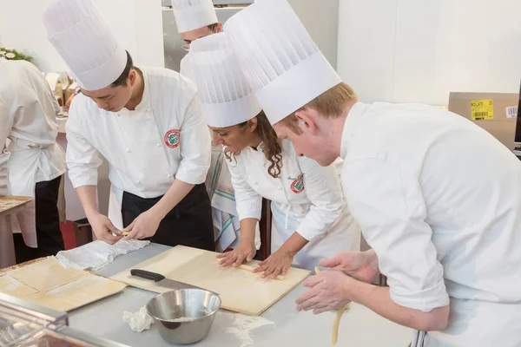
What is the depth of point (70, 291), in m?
1.275
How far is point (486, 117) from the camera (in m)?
2.416
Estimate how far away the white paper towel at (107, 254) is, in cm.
154.3
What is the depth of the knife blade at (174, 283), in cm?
132.7
